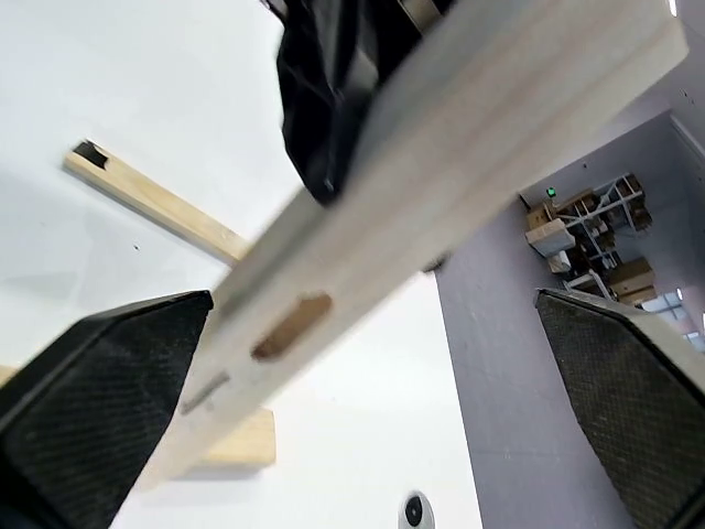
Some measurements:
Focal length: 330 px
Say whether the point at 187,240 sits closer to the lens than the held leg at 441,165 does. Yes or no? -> no
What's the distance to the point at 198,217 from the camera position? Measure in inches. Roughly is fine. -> 12 inches
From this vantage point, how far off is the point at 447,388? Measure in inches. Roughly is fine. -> 20 inches
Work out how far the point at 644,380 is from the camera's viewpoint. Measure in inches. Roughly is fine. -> 2 inches
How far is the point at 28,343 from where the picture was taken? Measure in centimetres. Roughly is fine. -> 19 centimetres
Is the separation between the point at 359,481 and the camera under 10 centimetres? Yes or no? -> no
